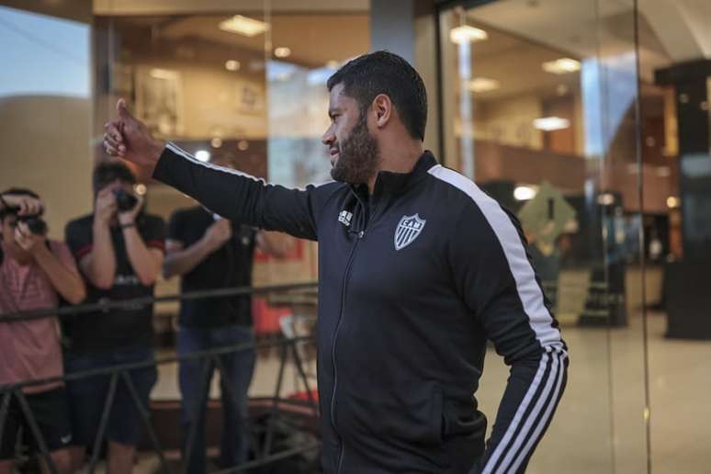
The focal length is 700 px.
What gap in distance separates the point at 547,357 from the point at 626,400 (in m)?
2.09

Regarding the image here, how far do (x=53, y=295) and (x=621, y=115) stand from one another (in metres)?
2.65

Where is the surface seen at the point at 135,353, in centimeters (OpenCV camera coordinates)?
(-104, 55, 331)

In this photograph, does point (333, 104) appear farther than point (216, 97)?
No

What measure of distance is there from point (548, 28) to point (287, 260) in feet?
12.1

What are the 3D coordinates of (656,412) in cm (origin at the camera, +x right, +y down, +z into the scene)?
(129, 75, 300)

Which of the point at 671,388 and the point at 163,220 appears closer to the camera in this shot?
the point at 671,388

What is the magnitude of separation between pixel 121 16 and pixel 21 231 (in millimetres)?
3032

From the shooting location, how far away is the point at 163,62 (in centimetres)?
625

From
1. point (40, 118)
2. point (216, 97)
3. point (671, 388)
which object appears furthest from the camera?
point (216, 97)

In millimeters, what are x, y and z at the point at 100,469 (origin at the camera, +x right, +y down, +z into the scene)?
(-1487, 1358, 4078)

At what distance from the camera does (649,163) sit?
3760mm

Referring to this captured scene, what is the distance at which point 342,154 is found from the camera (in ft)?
4.54

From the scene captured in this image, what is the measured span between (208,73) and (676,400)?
202 inches

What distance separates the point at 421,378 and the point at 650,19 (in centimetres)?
258

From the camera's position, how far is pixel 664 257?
6445mm

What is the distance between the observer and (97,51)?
16.2ft

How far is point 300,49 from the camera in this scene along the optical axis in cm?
714

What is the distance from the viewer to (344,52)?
7355 millimetres

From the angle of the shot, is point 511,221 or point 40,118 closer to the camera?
point 511,221

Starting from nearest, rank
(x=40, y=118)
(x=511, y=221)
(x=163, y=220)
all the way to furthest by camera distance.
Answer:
(x=511, y=221) < (x=163, y=220) < (x=40, y=118)

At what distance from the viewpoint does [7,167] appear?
4160 mm

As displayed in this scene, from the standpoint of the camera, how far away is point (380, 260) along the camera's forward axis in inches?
50.2
